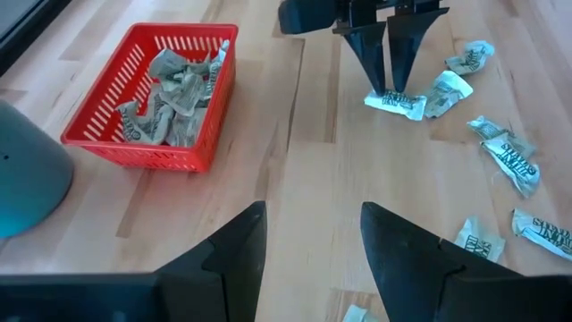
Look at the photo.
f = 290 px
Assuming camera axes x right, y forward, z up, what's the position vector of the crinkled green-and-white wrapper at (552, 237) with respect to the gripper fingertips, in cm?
[18.2, 9.9, -3.4]
